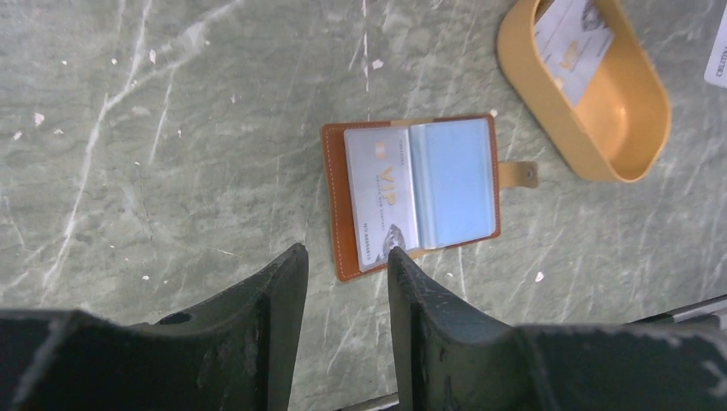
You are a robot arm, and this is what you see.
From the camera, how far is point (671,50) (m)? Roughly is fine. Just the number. 0.40
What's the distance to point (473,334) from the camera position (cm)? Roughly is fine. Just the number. 7
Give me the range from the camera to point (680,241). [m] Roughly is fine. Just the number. 0.44
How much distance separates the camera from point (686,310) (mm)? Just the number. 450
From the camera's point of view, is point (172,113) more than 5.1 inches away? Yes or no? yes
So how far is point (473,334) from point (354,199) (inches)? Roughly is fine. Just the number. 7
